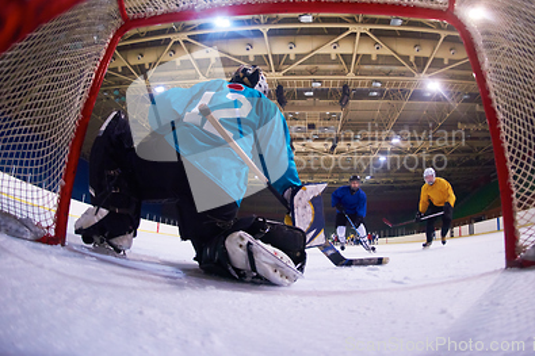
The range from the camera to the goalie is 4.4 ft.
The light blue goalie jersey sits 4.6 ft from the camera.
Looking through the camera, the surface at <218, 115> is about 4.7 ft away.
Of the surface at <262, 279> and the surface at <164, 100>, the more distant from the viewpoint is the surface at <164, 100>.
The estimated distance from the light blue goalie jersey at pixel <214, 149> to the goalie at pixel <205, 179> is 0.4 ft.
